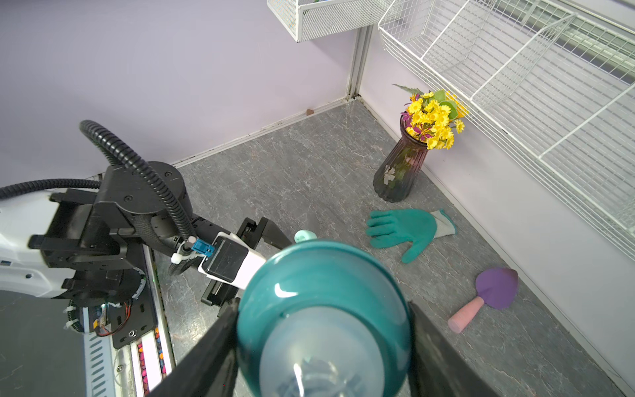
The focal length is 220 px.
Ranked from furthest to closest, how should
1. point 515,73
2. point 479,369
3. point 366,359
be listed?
point 479,369
point 515,73
point 366,359

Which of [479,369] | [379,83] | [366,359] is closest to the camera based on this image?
[366,359]

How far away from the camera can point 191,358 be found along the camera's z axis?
0.218ft

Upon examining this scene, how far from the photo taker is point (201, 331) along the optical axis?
1.411ft

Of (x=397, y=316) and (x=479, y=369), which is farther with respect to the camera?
(x=479, y=369)

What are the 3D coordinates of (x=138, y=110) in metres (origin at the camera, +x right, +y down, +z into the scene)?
(-0.414, -0.176, 0.509)

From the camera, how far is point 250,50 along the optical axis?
0.543 metres

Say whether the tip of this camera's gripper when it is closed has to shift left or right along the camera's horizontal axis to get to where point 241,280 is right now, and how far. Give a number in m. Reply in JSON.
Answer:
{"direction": "left", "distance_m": 0.072}

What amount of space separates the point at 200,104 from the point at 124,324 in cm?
47.3

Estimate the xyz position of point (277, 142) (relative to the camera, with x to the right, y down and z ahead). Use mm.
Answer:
(-123, -142, 670)

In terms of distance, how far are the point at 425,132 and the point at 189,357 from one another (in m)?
0.441

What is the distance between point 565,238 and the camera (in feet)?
1.387

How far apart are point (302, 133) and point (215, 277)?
55.4cm

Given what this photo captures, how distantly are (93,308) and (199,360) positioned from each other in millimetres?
582

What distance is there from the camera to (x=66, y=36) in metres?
0.378

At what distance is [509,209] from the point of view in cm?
49.4

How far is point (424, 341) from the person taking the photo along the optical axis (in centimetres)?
7.7

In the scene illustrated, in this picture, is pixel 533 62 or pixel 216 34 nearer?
pixel 533 62

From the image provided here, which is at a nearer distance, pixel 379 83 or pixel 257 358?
pixel 257 358

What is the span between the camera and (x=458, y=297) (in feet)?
1.605

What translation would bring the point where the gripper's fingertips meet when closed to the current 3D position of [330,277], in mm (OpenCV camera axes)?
(3, -24, -19)

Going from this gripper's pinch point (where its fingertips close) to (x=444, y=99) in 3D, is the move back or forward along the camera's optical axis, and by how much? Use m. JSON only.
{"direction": "forward", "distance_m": 0.303}

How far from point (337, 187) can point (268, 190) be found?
187mm

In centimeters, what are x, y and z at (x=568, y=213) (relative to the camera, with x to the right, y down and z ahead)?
(45.7, 3.6, 40.7)

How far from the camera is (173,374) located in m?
0.064

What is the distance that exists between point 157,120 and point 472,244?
0.827 m

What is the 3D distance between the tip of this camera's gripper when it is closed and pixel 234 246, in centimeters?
13.4
